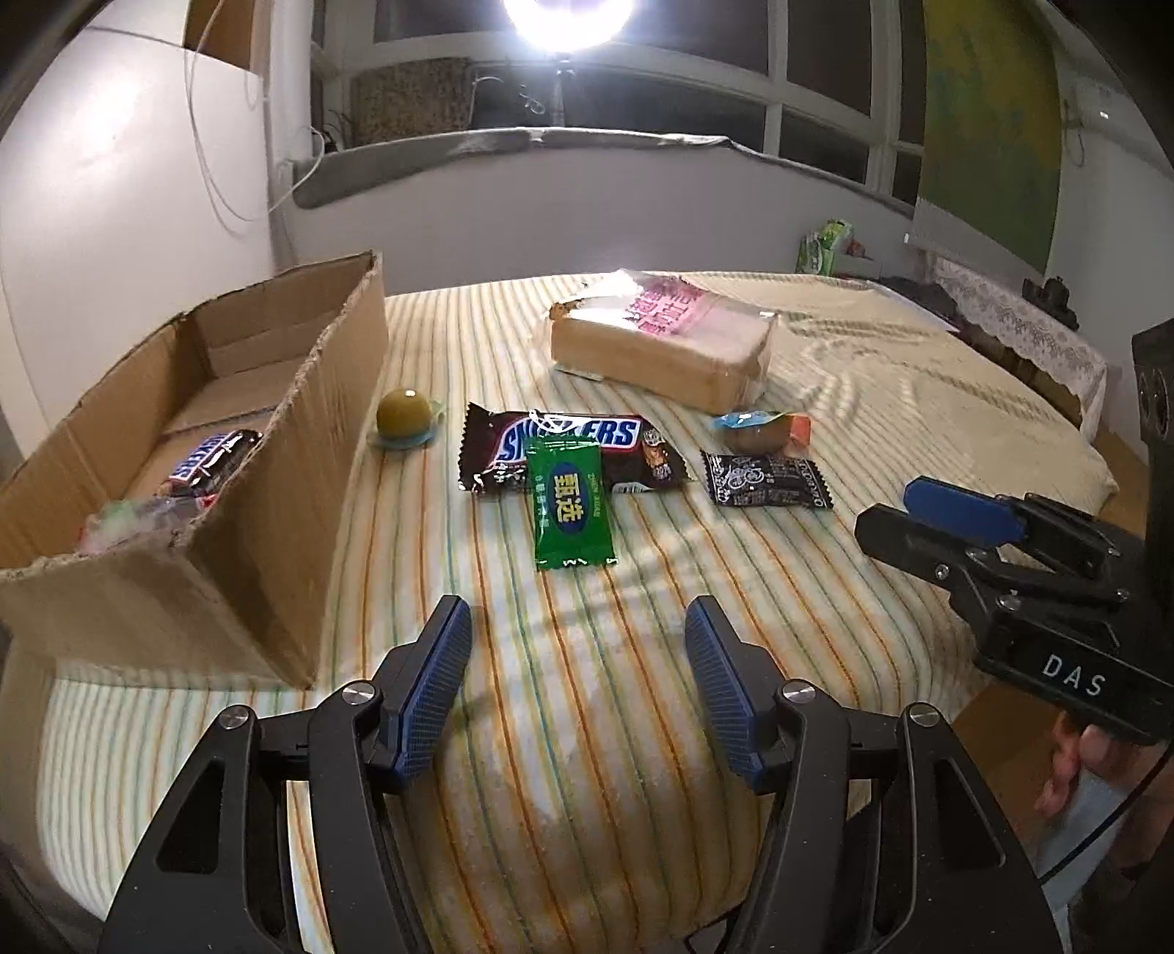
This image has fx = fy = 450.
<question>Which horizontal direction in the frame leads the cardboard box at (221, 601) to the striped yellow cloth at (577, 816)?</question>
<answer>right</answer>
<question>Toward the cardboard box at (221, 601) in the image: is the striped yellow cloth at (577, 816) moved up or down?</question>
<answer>up</answer>
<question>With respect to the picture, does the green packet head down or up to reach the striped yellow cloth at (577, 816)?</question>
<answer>down</answer>
